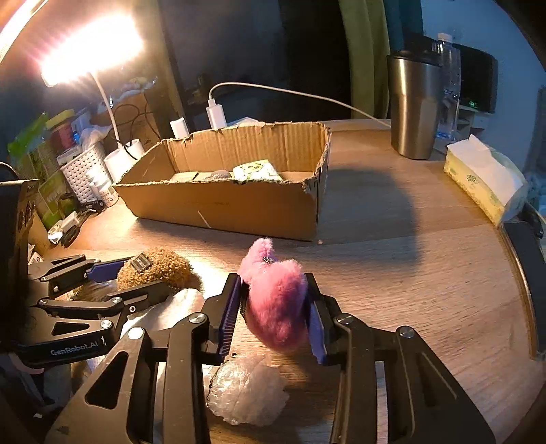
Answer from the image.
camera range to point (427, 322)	109 mm.
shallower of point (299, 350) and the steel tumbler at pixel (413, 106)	Point (299, 350).
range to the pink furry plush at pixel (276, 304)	90 mm.
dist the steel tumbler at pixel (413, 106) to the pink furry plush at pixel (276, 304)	297 mm.
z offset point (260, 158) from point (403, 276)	131 mm.
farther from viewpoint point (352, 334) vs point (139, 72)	Point (139, 72).
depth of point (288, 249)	187 mm.
